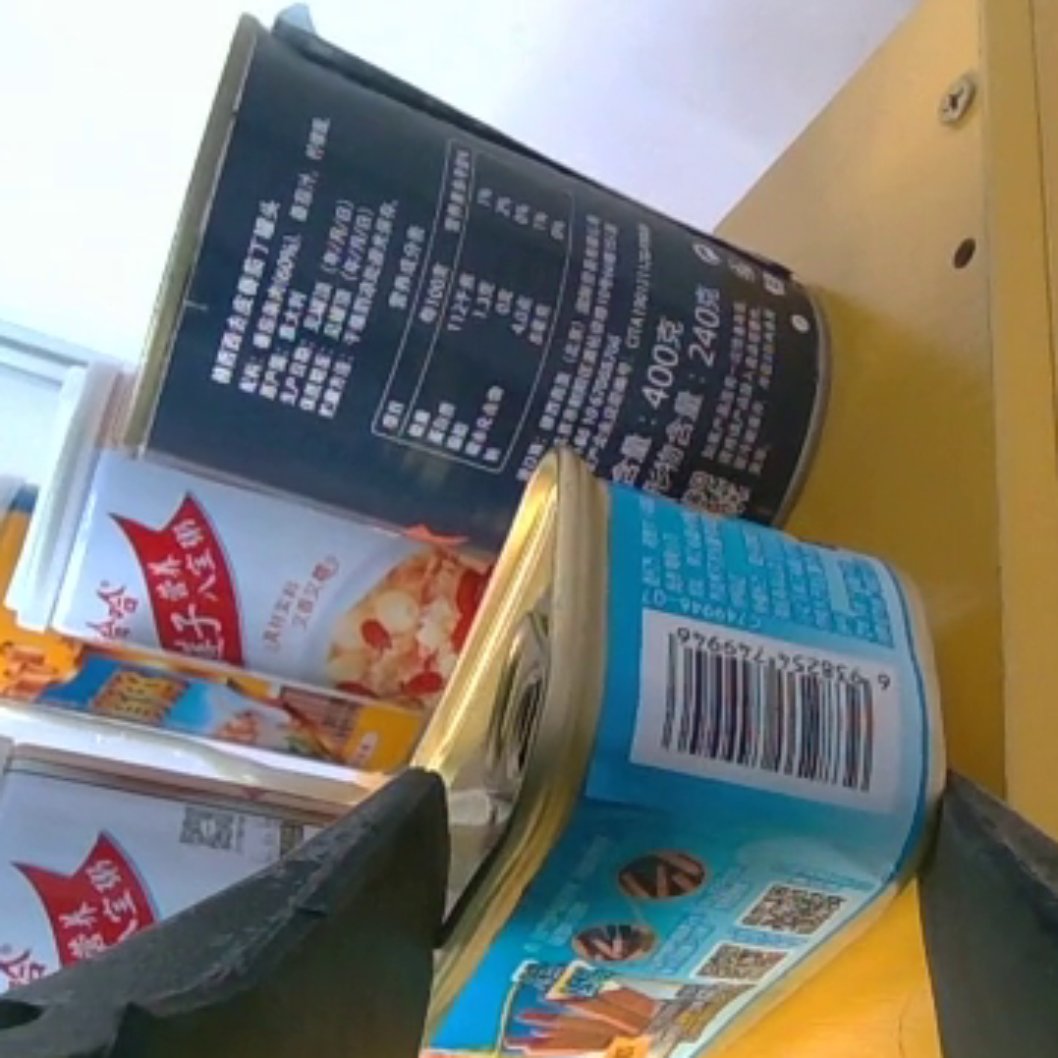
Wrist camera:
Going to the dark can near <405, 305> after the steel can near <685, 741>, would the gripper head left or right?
left
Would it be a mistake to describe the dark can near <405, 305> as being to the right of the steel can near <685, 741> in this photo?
yes
